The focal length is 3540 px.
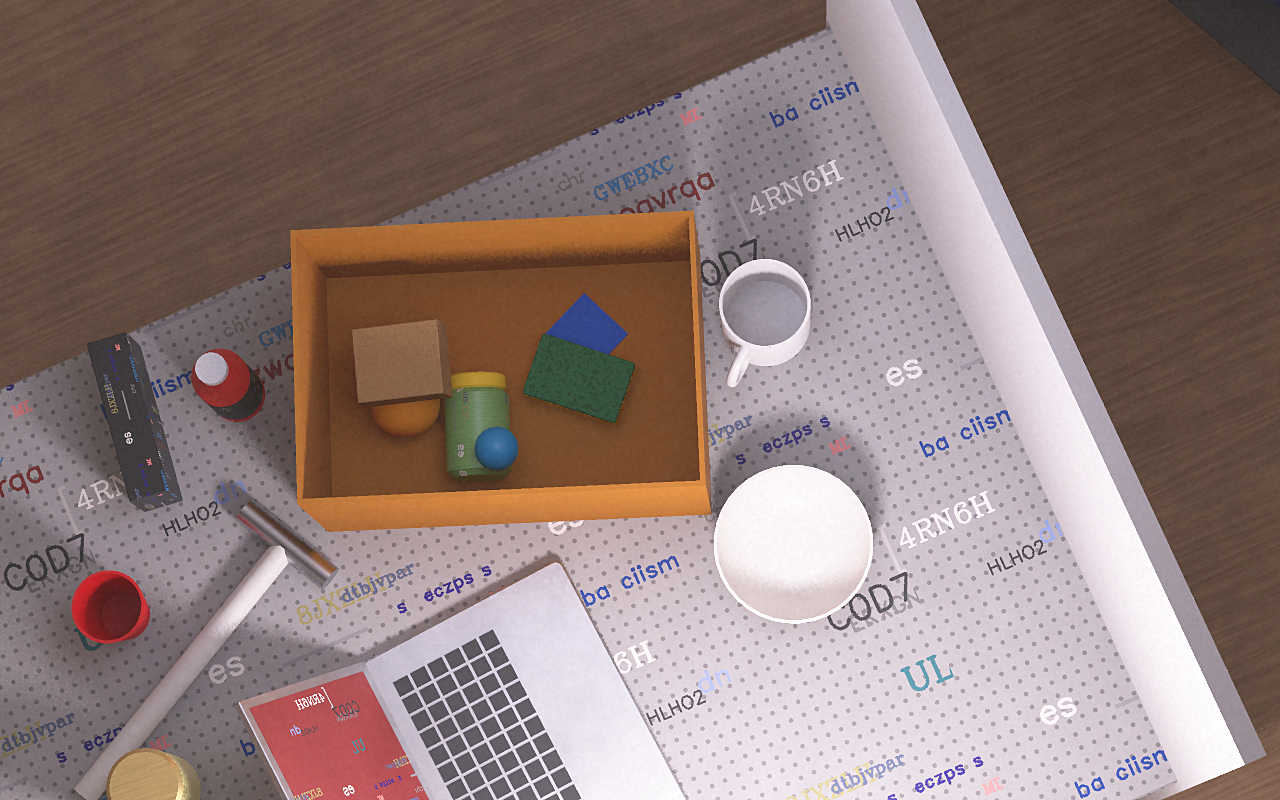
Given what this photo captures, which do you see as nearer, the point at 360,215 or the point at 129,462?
the point at 129,462

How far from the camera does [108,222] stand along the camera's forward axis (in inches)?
166.70

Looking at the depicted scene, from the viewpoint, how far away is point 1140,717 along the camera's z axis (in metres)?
3.443

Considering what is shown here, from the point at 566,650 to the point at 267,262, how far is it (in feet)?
3.062

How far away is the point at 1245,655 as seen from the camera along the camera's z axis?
13.433 feet

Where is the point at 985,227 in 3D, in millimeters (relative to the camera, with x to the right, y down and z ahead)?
(301, -150, 3086)

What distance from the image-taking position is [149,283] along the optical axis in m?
4.220

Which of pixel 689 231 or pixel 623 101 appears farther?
pixel 623 101

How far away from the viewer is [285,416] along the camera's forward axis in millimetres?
3527

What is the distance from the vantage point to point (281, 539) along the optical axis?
348.1cm

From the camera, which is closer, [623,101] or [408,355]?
[408,355]

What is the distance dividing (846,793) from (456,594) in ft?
1.409

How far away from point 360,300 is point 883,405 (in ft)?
1.745

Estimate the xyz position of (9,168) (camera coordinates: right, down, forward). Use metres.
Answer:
(-0.757, -0.278, 4.250)

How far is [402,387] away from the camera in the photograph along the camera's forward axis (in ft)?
11.188

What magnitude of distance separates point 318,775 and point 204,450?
381 mm

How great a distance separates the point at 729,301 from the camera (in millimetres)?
3516
